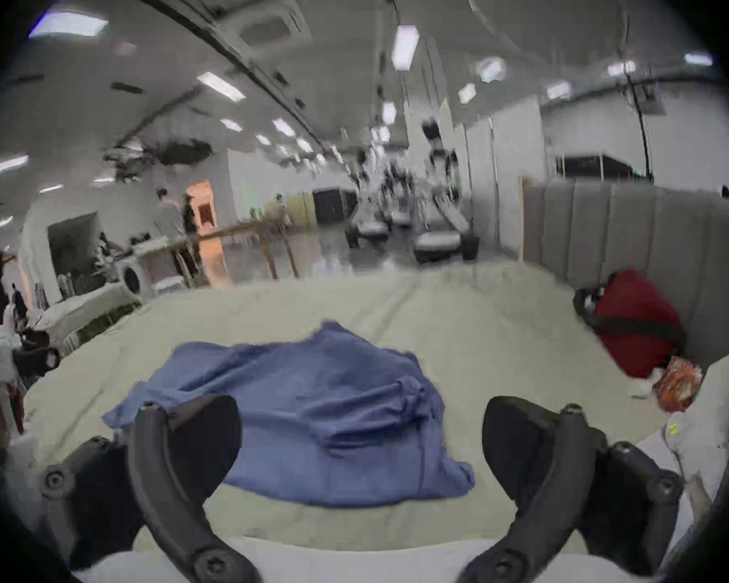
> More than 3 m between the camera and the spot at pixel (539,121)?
No.
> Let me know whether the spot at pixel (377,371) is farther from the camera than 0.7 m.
No.
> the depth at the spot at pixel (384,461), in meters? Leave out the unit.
0.23
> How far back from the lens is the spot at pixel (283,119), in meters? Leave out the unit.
6.01
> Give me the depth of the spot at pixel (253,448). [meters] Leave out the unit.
0.26
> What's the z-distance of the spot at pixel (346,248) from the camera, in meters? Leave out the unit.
4.09
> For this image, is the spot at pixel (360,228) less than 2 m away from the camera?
No.
